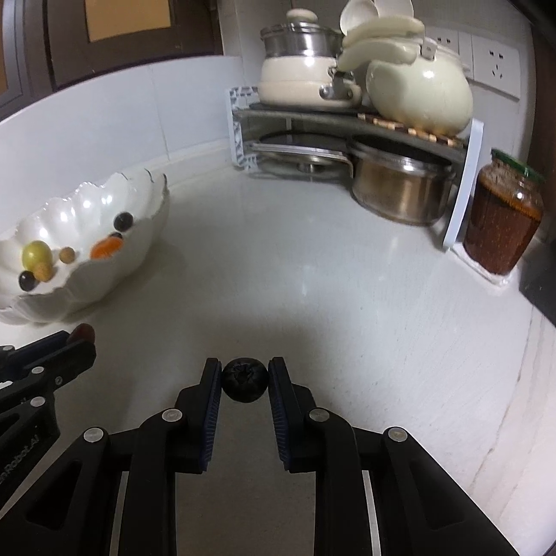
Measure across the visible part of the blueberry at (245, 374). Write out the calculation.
True span ≈ 2.1 cm
Endpoints: (245, 357), (245, 403)
Span in the image = 403 - 357 = 46 px
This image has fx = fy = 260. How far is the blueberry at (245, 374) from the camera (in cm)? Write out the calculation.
Distance = focal length × true span / span in the image = 260 × 2.1 / 46 = 11.9 cm
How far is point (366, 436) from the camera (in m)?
0.07
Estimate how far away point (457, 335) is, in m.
0.17
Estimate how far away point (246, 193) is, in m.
0.39
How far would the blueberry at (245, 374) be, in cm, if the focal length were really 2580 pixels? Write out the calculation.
Distance = focal length × true span / span in the image = 2580 × 2.1 / 46 = 117.8 cm
